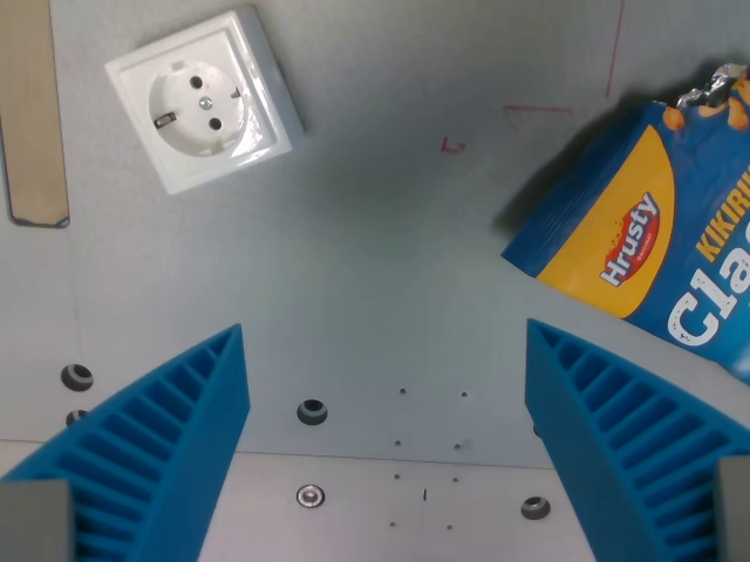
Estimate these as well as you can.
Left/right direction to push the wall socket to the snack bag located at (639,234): right.
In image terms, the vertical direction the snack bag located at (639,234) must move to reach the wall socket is up.
